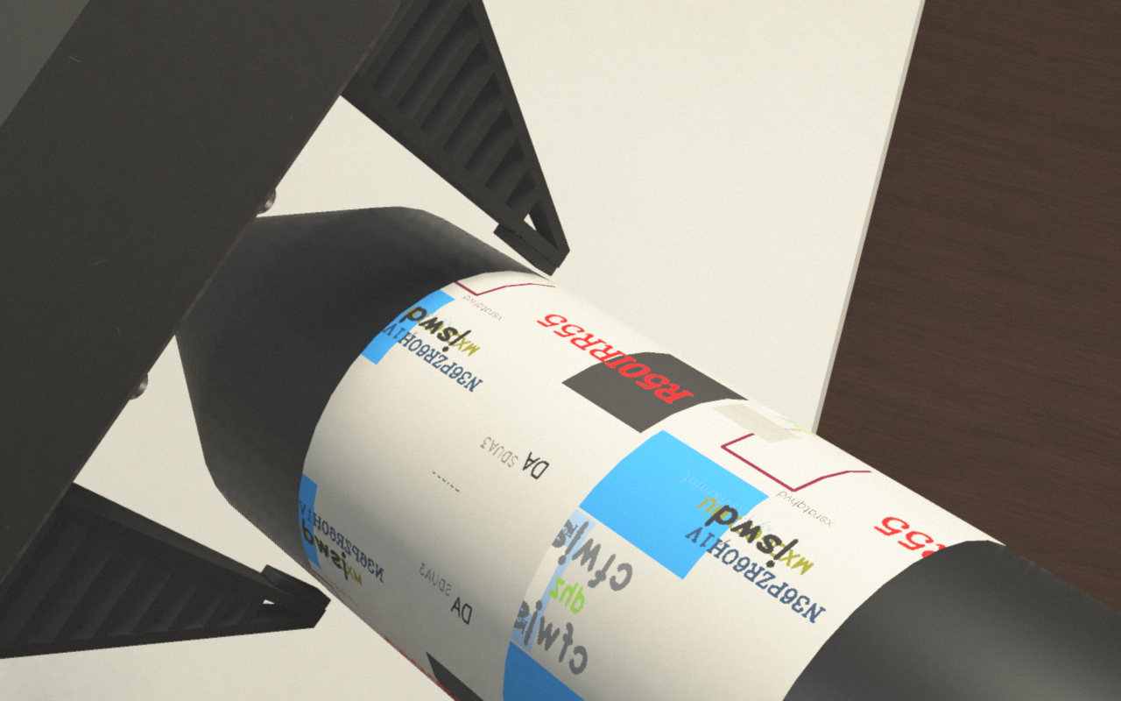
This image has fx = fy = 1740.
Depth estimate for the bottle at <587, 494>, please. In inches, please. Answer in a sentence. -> The camera is 11.0 inches from the bottle at <587, 494>.
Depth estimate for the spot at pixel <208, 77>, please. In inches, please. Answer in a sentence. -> The camera is 9.5 inches from the spot at pixel <208, 77>.
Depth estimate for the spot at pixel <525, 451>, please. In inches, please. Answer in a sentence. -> The camera is 11.4 inches from the spot at pixel <525, 451>.
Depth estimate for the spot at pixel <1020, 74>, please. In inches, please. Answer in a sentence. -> The camera is 62.9 inches from the spot at pixel <1020, 74>.
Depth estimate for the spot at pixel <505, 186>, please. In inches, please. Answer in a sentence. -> The camera is 12.6 inches from the spot at pixel <505, 186>.
